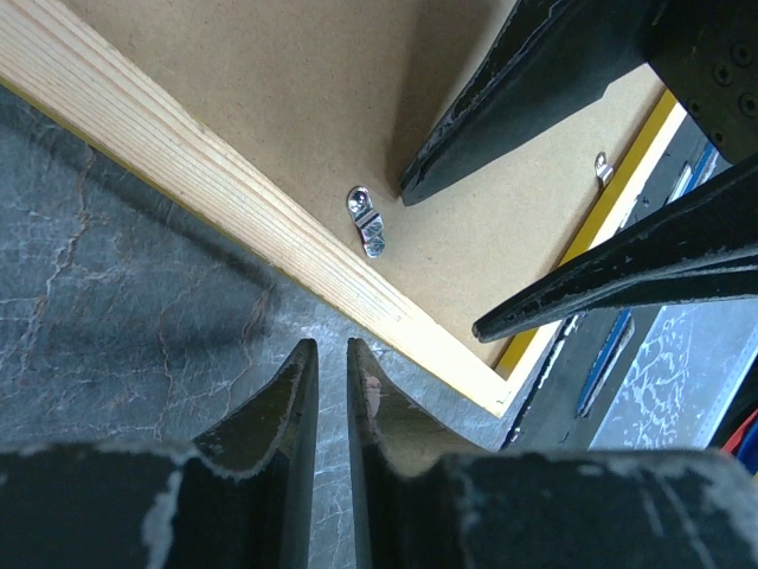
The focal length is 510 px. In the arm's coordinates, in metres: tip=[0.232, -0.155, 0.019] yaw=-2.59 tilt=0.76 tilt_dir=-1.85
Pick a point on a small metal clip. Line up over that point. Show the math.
Small metal clip: pixel (365, 218)
Going straight down, the gripper lands at: (302, 330)
Error right in the picture: about 0.015 m
Error up in the picture: about 0.036 m
Picture right, in the arm's axes = (cos(yaw), sin(yaw)) = (cos(-2.59), sin(-2.59)) = (-0.852, -0.524)
Picture up, in the arm's axes = (-sin(yaw), cos(yaw)) = (0.524, -0.852)
Move = error right * picture right + error up * picture up = 0.015 * (-0.852, -0.524) + 0.036 * (0.524, -0.852) = (0.006, -0.039) m
Goal = tip + move = (0.232, -0.155) + (0.006, -0.039) = (0.238, -0.194) m
Distance to move = sqrt(0.006^2 + (-0.039)^2) = 0.039 m
Lined up to begin with (within 0.02 m)? 0.039 >= 0.02, so no
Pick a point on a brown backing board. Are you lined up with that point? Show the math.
Brown backing board: pixel (320, 82)
Going straight down, the gripper lands at: (302, 330)
Error right in the picture: about -0.001 m
Error up in the picture: about 0.072 m
Picture right, in the arm's axes = (cos(yaw), sin(yaw)) = (cos(-2.59), sin(-2.59)) = (-0.852, -0.524)
Picture up, in the arm's axes = (-sin(yaw), cos(yaw)) = (0.524, -0.852)
Move = error right * picture right + error up * picture up = -0.001 * (-0.852, -0.524) + 0.072 * (0.524, -0.852) = (0.039, -0.061) m
Goal = tip + move = (0.232, -0.155) + (0.039, -0.061) = (0.271, -0.216) m
Distance to move = sqrt(0.039^2 + (-0.061)^2) = 0.072 m
Lined up (within 0.02 m)? 0.072 >= 0.02, so no
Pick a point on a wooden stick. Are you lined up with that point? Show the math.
Wooden stick: pixel (24, 38)
Going straight down, the gripper lands at: (302, 330)
Error right in the picture: about -0.063 m
Error up in the picture: about 0.080 m
Picture right, in the arm's axes = (cos(yaw), sin(yaw)) = (cos(-2.59), sin(-2.59)) = (-0.852, -0.524)
Picture up, in the arm's axes = (-sin(yaw), cos(yaw)) = (0.524, -0.852)
Move = error right * picture right + error up * picture up = -0.063 * (-0.852, -0.524) + 0.080 * (0.524, -0.852) = (0.096, -0.035) m
Goal = tip + move = (0.232, -0.155) + (0.096, -0.035) = (0.328, -0.190) m
Distance to move = sqrt(0.096^2 + (-0.035)^2) = 0.102 m
Lined up (within 0.02 m)? 0.102 >= 0.02, so no
